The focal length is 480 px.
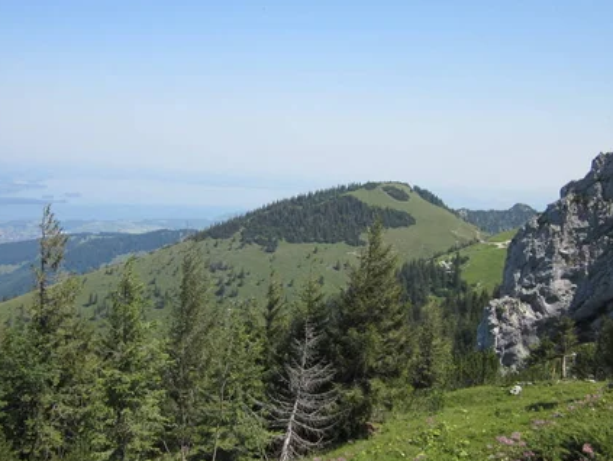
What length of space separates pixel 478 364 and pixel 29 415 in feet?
196

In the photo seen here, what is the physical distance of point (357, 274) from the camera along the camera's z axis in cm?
3039

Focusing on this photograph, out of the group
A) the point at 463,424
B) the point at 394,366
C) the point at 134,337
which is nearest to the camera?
the point at 134,337

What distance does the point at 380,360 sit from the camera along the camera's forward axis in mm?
29266

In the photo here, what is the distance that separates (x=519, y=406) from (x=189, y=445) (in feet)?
70.1

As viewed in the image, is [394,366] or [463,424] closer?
[463,424]

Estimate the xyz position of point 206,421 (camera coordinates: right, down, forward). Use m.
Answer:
(-6.91, 13.20, 32.47)

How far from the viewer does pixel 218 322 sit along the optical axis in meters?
43.1

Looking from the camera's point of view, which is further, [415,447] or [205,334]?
[205,334]

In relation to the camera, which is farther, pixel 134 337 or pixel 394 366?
pixel 394 366

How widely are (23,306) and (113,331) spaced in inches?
1000

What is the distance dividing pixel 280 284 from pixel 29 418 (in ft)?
67.1

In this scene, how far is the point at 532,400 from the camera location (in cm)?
2648

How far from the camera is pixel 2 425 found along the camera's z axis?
31.4m

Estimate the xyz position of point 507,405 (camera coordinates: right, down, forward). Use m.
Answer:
(11.29, 9.88, 26.85)

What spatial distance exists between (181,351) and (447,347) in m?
42.4

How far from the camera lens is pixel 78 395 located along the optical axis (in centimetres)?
3279

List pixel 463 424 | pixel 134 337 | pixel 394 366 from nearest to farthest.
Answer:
pixel 134 337, pixel 463 424, pixel 394 366

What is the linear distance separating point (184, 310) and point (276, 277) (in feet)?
32.5

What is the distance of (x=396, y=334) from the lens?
97.9 feet

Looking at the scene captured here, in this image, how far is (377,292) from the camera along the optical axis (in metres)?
30.1

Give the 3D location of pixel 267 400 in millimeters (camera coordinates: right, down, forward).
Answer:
(-2723, 11830, 32649)

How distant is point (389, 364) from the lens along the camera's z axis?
2941 centimetres
